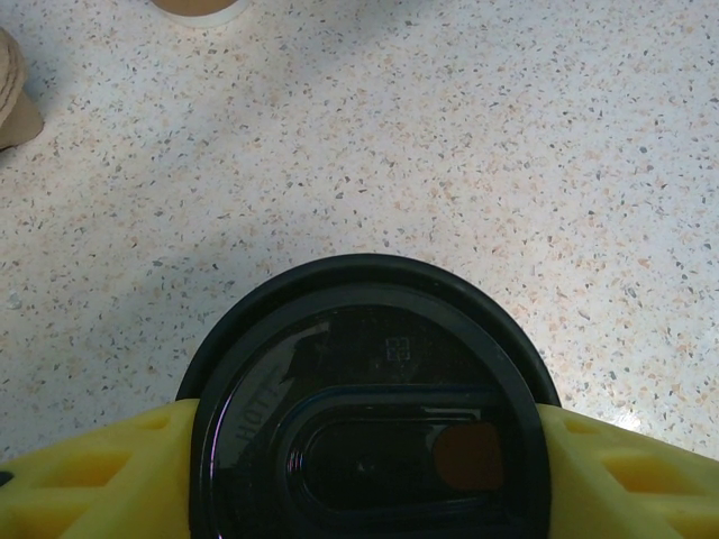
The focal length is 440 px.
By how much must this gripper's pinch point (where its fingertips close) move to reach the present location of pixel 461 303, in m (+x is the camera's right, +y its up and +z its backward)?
(0.022, 0.026, -0.006)

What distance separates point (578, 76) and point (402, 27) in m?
0.100

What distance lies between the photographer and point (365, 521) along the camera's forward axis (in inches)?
3.26

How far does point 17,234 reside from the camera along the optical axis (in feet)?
0.731

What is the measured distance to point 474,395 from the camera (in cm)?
8.7

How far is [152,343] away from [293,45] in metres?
0.176

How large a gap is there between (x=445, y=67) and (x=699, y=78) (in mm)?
137

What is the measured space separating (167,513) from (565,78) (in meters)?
0.262

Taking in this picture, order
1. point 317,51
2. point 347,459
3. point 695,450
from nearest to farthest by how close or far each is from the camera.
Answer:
point 347,459 < point 695,450 < point 317,51

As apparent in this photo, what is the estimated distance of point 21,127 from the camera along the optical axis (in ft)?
0.725

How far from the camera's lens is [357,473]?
84 mm

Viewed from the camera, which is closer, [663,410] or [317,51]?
[663,410]

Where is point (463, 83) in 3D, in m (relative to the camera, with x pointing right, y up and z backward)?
(0.057, 0.101, -0.237)

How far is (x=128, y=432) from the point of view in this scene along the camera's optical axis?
7.7cm

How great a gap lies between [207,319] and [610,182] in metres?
0.214

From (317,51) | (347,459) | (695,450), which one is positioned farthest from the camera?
(317,51)

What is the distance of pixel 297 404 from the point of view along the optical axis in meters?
0.086

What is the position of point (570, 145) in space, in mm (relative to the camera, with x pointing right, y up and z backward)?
(110, 65, -228)

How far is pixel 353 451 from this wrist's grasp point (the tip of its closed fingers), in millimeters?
9

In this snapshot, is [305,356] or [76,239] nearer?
[305,356]

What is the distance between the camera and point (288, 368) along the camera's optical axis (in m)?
0.088

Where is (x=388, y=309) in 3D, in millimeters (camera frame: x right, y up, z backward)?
(6, -9, -93)

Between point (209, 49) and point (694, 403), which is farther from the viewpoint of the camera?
point (209, 49)

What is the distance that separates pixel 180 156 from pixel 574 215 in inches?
8.12

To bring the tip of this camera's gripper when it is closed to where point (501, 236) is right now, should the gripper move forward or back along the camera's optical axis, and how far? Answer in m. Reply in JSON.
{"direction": "forward", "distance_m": 0.125}

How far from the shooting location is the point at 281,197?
8.84 inches

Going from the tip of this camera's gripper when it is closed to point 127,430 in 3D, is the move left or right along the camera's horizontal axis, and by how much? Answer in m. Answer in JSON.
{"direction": "left", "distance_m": 0.043}
